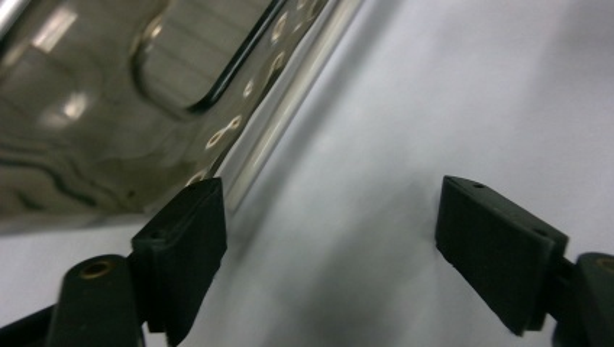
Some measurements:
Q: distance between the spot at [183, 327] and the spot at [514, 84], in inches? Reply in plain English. In the real scene, the spot at [183, 327] and the spot at [514, 84] are separated by 4.8 in, point to point.
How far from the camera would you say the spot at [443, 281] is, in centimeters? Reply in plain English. Along the camera's viewing axis, the spot at [443, 281] is 10.2 cm out.
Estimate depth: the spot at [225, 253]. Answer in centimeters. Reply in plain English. The estimated depth of the spot at [225, 253] from the camera is 10.7 cm.
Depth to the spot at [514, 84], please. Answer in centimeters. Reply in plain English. The distance between the lens and the spot at [514, 84] is 10.7 cm.
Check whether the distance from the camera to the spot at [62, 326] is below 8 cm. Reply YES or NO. YES.
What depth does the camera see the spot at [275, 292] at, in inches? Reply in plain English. The spot at [275, 292] lies at roughly 4.1 in from the camera.
